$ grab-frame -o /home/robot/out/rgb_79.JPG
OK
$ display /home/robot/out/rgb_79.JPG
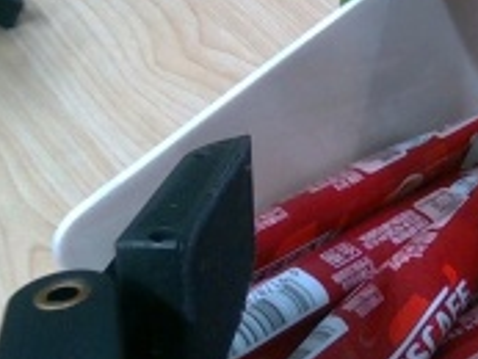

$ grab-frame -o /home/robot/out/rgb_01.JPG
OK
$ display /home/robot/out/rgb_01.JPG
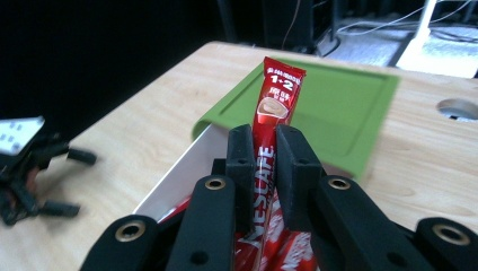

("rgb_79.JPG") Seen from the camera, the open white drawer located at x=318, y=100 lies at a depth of 14.9 centimeters.
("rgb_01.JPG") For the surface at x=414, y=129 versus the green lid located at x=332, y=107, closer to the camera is the green lid located at x=332, y=107.
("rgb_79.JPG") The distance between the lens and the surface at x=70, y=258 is 12.8 centimeters.
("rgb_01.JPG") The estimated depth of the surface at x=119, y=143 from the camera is 43.4 centimeters.
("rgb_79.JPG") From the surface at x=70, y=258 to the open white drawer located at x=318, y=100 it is 6.7 centimeters.
